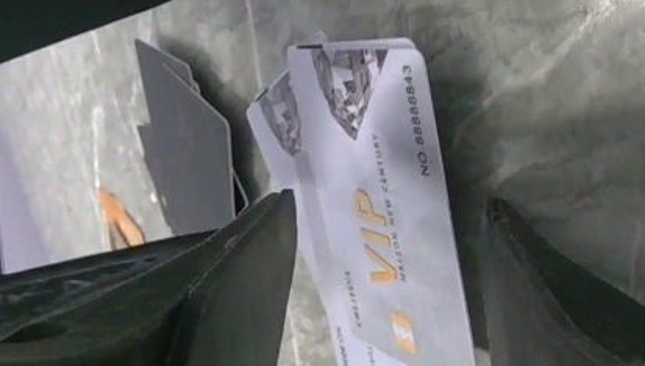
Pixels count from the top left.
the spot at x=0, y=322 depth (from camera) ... 16.2cm
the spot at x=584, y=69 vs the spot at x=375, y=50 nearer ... the spot at x=584, y=69
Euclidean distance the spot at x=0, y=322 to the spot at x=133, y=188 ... 25.1cm
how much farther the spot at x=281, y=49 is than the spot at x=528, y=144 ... 7.2cm
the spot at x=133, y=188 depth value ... 40.9cm
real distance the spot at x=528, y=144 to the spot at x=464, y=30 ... 2.7cm
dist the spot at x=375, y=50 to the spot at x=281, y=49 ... 6.5cm
